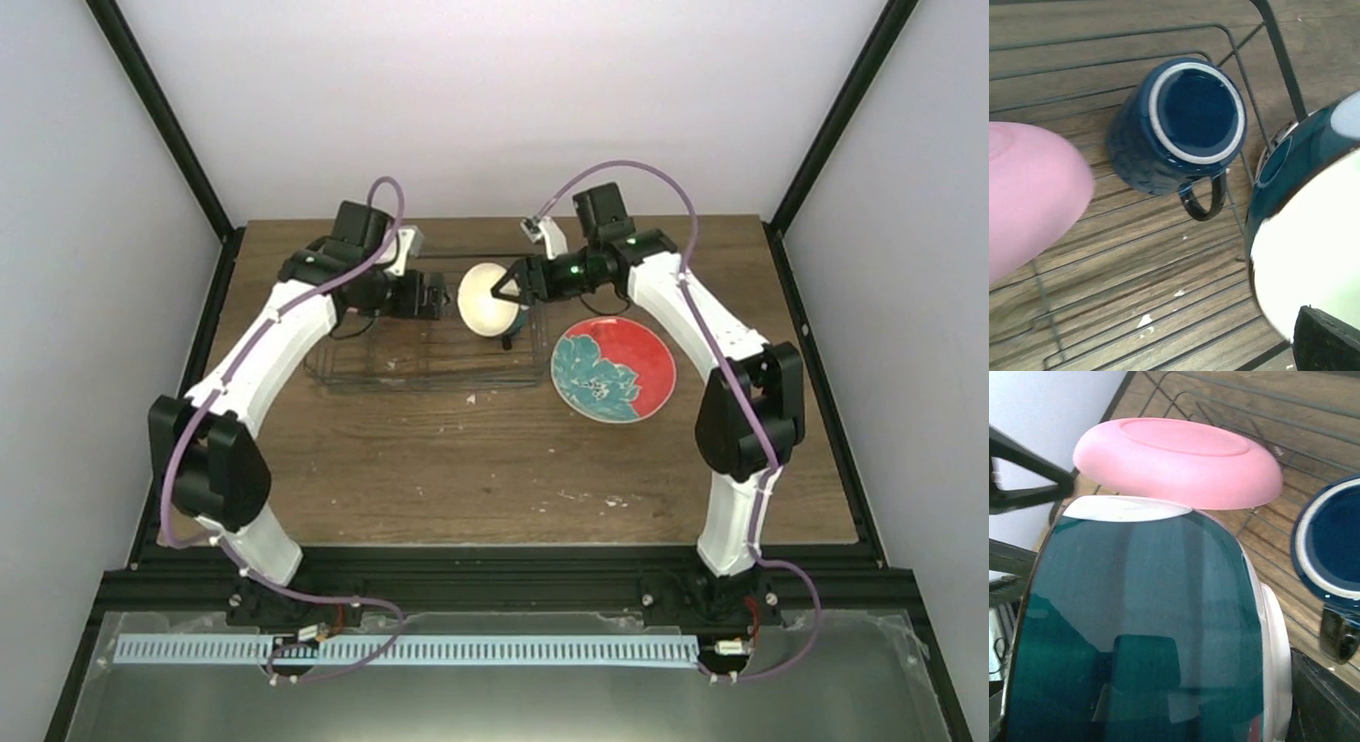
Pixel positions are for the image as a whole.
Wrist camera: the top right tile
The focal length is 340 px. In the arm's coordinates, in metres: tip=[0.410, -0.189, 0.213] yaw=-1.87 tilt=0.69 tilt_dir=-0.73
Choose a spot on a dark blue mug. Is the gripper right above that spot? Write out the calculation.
Dark blue mug: pixel (1180, 125)
Going straight down, the gripper lands at: (1061, 290)
Offset right in the picture ≈ 0.061 m
Offset up in the picture ≈ 0.110 m
Picture right, in the arm's axes = (cos(yaw), sin(yaw)) = (cos(-1.87), sin(-1.87)) = (-0.295, -0.956)
Picture up, in the arm's axes = (-sin(yaw), cos(yaw)) = (0.956, -0.295)
Move = offset right × picture right + offset up × picture up = 0.061 × (-0.295, -0.956) + 0.110 × (0.956, -0.295) = (0.087, -0.091) m
New position = tip + move = (0.410, -0.189) + (0.087, -0.091) = (0.497, -0.280) m
Length of the move = √(0.087² + (-0.091)²) = 0.126 m
Lined up (within 0.02 m)? 0.126 ≥ 0.02, so no
